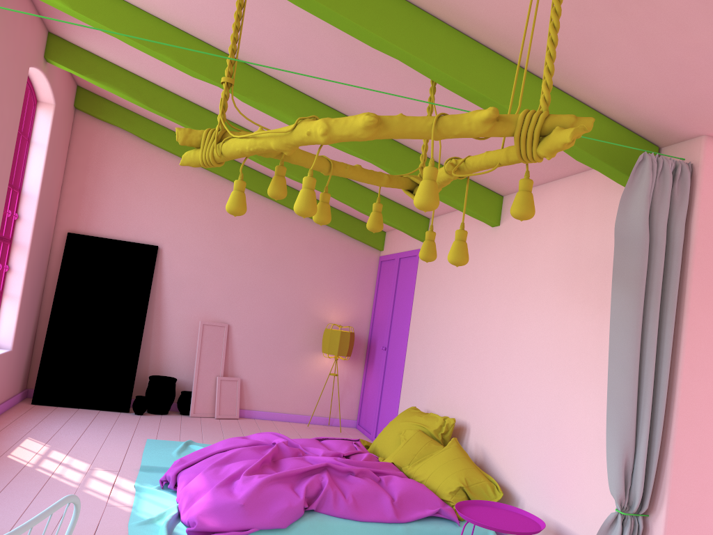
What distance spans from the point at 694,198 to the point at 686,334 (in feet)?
2.55

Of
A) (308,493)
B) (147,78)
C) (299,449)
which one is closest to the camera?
(308,493)

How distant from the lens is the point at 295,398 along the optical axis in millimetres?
8906

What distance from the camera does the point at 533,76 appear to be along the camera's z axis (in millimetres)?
3607

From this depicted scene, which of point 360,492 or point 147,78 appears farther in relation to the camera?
point 147,78

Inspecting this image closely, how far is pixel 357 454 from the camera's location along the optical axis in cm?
563

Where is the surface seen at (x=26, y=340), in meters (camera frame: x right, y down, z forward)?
(-4.06, 0.81, 7.58)

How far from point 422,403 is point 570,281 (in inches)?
111

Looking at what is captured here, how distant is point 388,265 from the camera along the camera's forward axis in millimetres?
8901

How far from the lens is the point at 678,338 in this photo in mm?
3472

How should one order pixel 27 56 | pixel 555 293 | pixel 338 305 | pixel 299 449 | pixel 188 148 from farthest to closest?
pixel 338 305 → pixel 188 148 → pixel 27 56 → pixel 299 449 → pixel 555 293

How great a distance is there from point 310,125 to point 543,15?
140 cm

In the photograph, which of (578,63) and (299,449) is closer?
(578,63)

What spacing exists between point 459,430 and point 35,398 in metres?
5.24

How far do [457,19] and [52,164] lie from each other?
19.4 feet

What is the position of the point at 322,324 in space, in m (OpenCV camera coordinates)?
(-0.49, 0.74, 9.04)

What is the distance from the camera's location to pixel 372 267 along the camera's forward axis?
9.27 meters

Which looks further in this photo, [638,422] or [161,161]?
[161,161]

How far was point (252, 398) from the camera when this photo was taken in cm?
875

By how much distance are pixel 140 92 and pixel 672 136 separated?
5.31m

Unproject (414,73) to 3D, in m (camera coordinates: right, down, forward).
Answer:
(0.39, -1.36, 4.18)

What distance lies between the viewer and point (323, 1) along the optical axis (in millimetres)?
3288

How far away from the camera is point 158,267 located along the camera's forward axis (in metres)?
8.47
